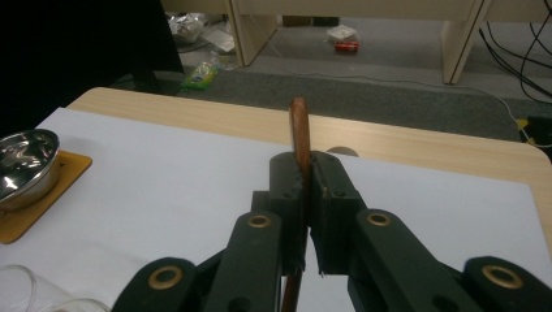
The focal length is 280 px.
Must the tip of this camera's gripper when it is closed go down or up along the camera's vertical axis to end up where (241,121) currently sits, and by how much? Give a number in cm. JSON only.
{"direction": "up", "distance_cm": 6.5}

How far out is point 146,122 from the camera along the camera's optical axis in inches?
19.71

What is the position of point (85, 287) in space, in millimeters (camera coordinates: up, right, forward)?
(-136, -196, 289)

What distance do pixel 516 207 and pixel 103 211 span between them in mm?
473

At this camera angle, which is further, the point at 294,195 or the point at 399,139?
the point at 399,139

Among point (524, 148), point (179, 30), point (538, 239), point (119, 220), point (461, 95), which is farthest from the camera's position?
point (179, 30)

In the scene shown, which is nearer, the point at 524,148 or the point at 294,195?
the point at 294,195

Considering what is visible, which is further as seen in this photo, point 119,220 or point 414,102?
point 414,102

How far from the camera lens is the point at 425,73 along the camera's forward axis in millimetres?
1624

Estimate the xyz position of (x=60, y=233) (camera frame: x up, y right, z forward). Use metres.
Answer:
(-0.093, -0.259, 0.337)

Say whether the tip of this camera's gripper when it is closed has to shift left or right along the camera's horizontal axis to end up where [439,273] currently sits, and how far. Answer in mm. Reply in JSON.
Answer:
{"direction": "right", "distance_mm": 19}

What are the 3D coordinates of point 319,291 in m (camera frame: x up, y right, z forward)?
(-0.126, 0.041, 0.261)

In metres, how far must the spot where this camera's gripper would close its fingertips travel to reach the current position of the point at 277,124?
0.350

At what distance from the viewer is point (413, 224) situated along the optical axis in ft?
0.968

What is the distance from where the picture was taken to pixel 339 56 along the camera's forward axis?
1.847m

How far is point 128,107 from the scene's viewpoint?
541 mm

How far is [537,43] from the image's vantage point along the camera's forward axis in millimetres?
1676

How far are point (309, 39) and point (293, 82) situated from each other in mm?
561

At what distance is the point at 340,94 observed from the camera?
1565 millimetres

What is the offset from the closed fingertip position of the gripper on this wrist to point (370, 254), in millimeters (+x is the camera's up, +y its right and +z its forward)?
(-13, 10, -56)

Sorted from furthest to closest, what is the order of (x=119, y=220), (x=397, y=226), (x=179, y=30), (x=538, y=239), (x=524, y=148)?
(x=179, y=30) → (x=524, y=148) → (x=119, y=220) → (x=538, y=239) → (x=397, y=226)

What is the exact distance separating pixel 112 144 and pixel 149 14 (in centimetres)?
121.9

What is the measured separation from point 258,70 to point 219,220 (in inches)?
63.79

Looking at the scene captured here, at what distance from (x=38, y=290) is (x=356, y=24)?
235.0 cm

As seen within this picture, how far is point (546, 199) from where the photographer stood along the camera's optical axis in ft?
1.043

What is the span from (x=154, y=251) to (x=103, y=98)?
41.0cm

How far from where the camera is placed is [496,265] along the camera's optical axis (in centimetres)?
5.1
